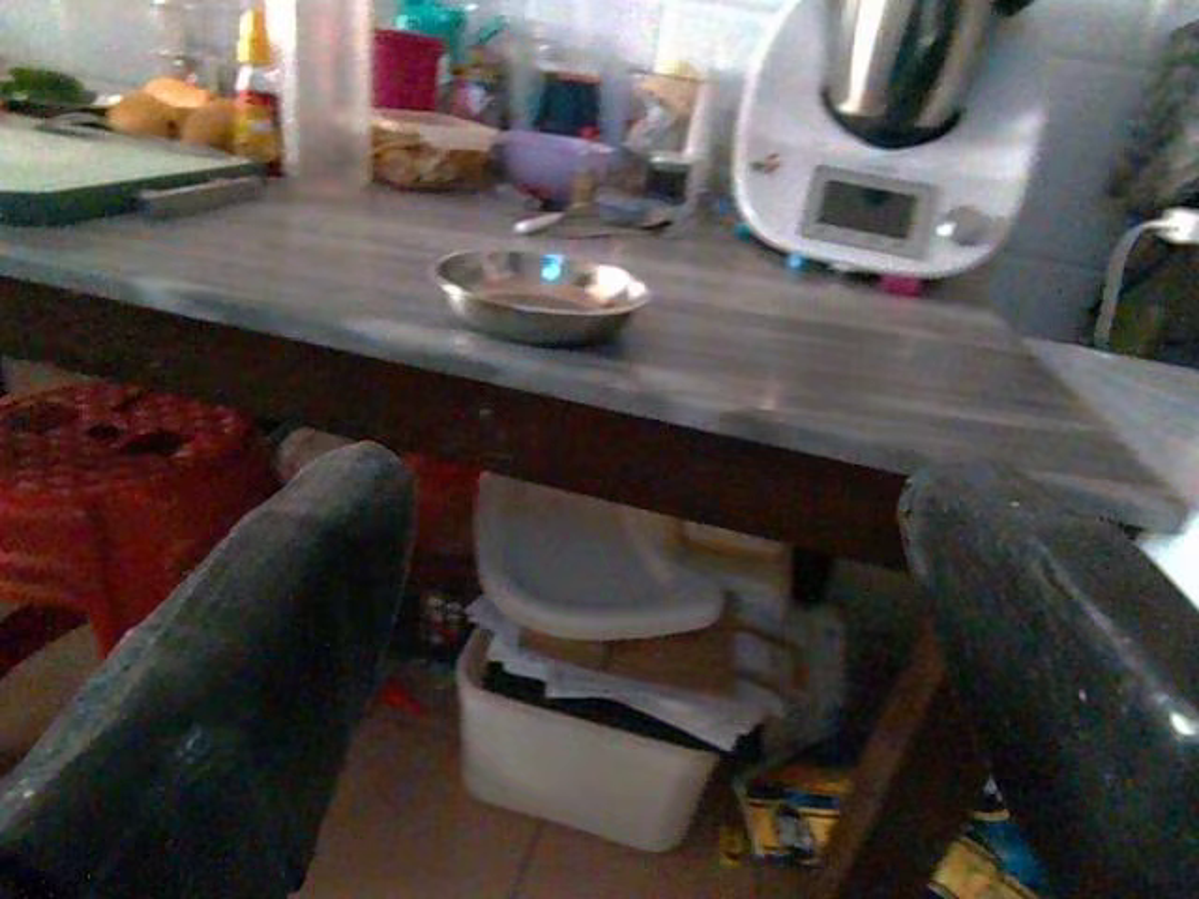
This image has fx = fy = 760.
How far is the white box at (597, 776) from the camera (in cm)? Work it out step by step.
Actual span ≈ 29.0 cm
Edge pixels: (459, 704), (688, 824)
Span in the image = √((688 − 459)² + (824 − 704)²) = 259 px
Depth = focal length × actual span / span in the image = 760 × 29.0 / 259 = 85.1 cm
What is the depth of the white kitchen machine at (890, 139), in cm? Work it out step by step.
Actual span ≈ 27.8 cm
Edge pixels: (735, 139), (1040, 139)
Span in the image = 1040 − 735 = 305 px
Depth = focal length × actual span / span in the image = 760 × 27.8 / 305 = 69.3 cm
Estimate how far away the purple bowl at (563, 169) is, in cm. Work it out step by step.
Actual span ≈ 11.2 cm
Edge pixels: (503, 158), (602, 176)
Span in the image = √((602 − 503)² + (176 − 158)²) = 101 px
Depth = focal length × actual span / span in the image = 760 × 11.2 / 101 = 84.3 cm
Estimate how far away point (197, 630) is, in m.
0.061
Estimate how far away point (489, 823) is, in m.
0.885
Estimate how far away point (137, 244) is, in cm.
48.0
